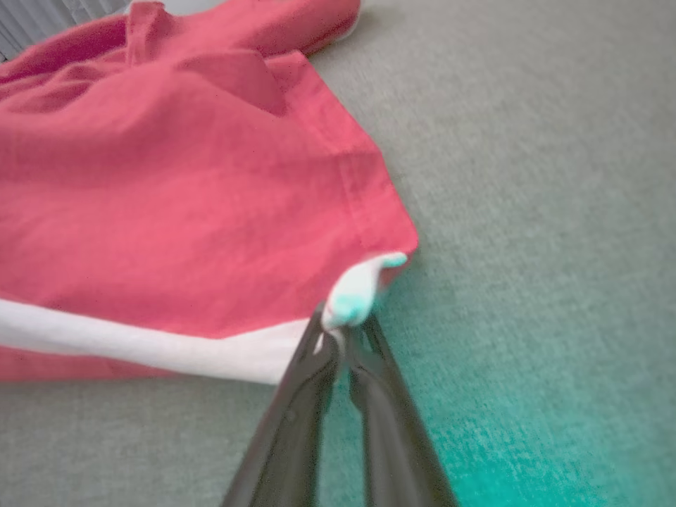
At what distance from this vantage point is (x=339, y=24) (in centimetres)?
21.0

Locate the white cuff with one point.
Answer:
(355, 295)

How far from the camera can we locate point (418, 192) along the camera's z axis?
0.133 m

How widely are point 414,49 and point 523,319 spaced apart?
0.159 metres

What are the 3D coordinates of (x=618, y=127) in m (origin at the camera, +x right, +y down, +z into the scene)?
(0.104, -0.047, 0.130)

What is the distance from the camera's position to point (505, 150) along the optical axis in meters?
0.135

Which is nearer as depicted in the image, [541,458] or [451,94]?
[541,458]

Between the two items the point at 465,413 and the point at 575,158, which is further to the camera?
the point at 575,158

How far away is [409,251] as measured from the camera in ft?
0.373

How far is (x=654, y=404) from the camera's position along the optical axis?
0.083m

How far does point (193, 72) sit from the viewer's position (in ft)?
0.465

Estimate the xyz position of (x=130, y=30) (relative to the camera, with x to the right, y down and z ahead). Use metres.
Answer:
(-0.119, -0.128, 0.205)

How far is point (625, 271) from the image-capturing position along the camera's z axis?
101mm

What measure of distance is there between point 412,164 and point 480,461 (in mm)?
105

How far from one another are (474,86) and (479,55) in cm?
2.7

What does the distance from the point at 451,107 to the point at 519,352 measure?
0.358ft

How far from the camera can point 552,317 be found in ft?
0.325

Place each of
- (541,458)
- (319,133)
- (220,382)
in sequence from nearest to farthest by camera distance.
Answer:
1. (541,458)
2. (220,382)
3. (319,133)
